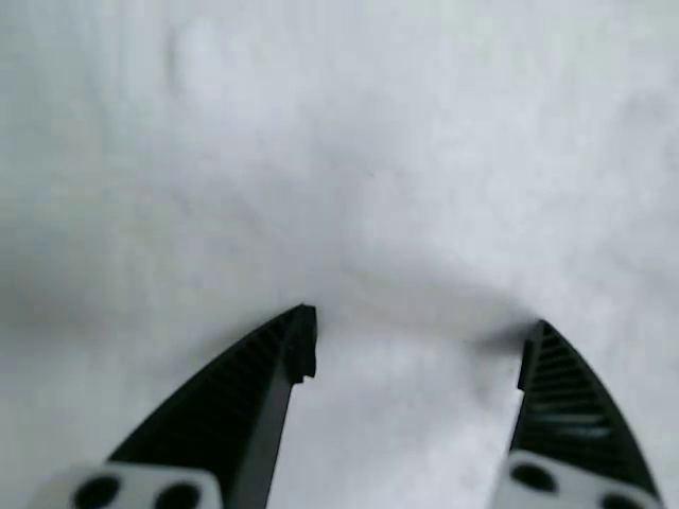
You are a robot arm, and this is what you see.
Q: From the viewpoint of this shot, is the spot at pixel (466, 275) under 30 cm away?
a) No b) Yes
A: b) Yes
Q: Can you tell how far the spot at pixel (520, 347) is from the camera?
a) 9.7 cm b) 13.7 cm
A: b) 13.7 cm
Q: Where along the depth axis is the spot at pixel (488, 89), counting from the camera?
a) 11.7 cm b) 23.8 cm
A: a) 11.7 cm
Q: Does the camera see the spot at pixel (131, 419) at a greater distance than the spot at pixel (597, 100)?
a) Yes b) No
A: a) Yes
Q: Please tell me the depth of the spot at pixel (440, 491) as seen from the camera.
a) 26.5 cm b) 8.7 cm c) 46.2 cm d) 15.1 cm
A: d) 15.1 cm
